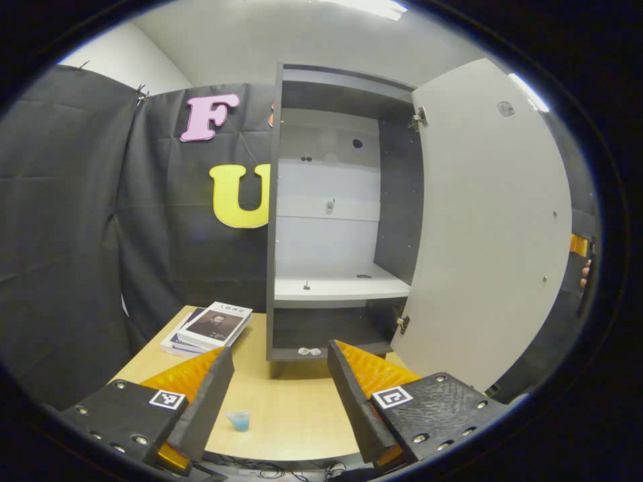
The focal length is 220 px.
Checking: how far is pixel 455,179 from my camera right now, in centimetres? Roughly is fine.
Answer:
Approximately 39 centimetres.
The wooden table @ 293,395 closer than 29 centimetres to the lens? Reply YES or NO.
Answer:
NO.
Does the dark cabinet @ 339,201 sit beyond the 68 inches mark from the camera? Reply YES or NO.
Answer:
NO.
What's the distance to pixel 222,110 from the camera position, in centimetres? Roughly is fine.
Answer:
Approximately 81 centimetres.
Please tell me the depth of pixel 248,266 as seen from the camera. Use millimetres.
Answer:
Approximately 921 millimetres.
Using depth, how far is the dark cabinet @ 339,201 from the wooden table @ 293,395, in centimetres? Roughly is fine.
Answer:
Approximately 73 centimetres.
